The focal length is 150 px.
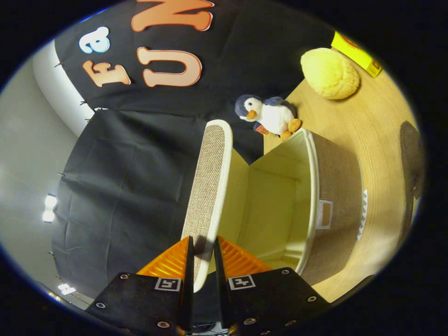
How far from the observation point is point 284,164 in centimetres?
31.8

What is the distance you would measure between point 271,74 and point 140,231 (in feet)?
3.873

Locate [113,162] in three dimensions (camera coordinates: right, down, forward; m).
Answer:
(-0.748, -0.055, 0.847)

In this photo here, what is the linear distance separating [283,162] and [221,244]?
0.248 metres

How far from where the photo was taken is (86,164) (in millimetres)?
798

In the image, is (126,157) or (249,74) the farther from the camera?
(126,157)

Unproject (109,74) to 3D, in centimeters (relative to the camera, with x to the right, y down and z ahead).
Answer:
(-60.4, -62.8, 51.5)

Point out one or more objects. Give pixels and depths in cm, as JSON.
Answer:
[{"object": "small penguin toy", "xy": [269, 114], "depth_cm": 45.8}]

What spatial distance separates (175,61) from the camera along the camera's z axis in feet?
1.641

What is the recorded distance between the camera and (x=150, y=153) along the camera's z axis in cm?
90.5

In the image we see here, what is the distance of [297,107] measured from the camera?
479 millimetres

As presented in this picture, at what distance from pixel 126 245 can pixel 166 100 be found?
1.096m

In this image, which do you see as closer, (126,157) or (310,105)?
(310,105)

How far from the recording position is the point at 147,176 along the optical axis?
86.5 centimetres

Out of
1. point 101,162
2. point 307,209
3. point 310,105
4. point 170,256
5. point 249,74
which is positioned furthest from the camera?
point 101,162

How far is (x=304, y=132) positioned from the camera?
0.196 meters

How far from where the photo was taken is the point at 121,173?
839 millimetres

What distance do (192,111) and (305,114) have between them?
716 millimetres
